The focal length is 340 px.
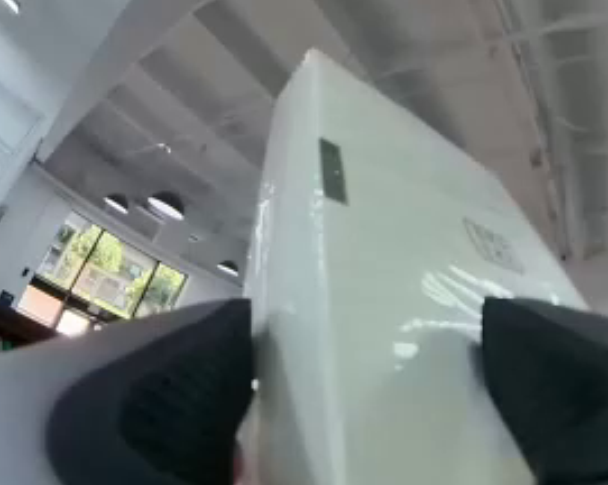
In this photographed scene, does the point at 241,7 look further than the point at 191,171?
No

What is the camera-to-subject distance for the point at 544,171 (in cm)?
296.8

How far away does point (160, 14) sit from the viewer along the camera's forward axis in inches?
46.60

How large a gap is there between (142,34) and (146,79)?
137.35 inches

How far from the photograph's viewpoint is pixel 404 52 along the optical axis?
8.199 ft

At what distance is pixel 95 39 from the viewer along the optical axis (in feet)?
12.78

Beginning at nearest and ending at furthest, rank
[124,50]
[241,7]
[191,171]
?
[124,50]
[241,7]
[191,171]

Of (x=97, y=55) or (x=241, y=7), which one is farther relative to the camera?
(x=241, y=7)

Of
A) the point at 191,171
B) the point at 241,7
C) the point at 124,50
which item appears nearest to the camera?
the point at 124,50

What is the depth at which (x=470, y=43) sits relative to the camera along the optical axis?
84.08 inches

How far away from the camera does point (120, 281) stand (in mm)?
7427

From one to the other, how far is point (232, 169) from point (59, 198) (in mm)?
3849

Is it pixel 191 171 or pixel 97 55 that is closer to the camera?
pixel 97 55

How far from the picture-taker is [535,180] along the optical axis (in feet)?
11.22

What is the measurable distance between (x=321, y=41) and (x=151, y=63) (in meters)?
2.46

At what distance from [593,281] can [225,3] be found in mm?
6928

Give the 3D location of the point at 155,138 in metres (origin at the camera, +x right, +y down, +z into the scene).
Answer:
(-2.578, -1.650, 5.538)

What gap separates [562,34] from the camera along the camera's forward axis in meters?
1.66

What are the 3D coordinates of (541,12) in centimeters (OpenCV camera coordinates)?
(160.9, -149.0, 157.8)

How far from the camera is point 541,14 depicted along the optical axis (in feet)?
5.23

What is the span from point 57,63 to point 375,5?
204.80 inches

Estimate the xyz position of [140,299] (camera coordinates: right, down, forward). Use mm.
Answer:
(-3620, 1376, 7700)

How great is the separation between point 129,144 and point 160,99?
2.04 m
